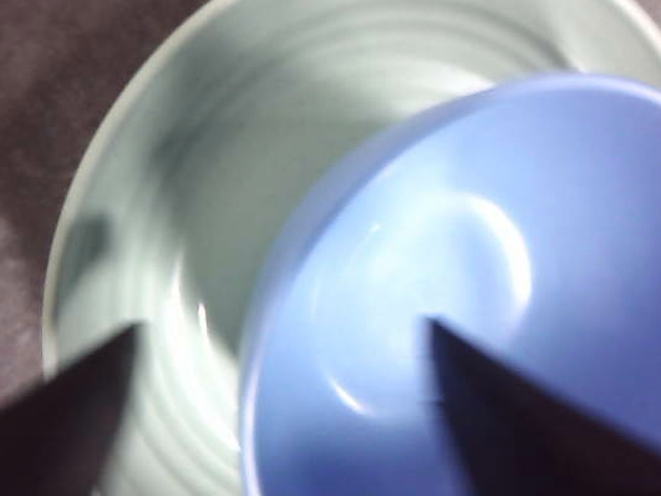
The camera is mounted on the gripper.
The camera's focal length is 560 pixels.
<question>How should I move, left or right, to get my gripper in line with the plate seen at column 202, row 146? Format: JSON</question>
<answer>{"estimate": "left"}</answer>
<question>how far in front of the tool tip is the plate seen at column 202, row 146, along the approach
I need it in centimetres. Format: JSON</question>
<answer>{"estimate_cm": 4.1}</answer>
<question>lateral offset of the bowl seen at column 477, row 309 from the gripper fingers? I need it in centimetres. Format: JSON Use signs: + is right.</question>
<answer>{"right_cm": 6.1}</answer>
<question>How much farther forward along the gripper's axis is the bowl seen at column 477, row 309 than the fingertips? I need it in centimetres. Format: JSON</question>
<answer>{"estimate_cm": 5.3}</answer>
